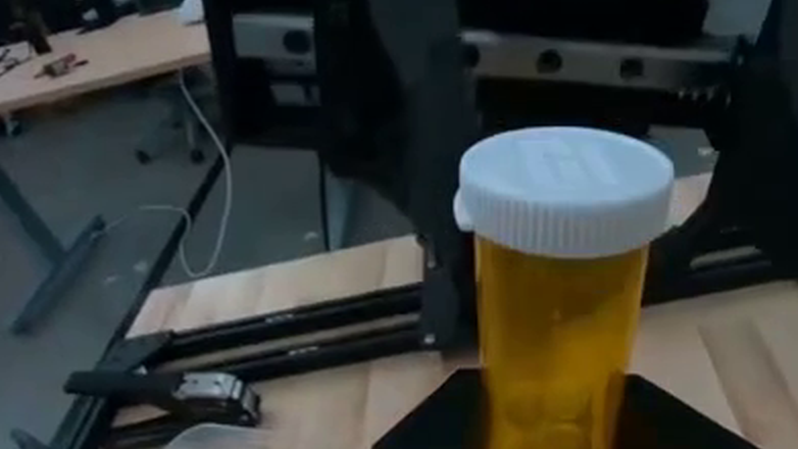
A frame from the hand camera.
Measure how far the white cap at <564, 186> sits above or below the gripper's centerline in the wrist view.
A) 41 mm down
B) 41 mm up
B) 41 mm up

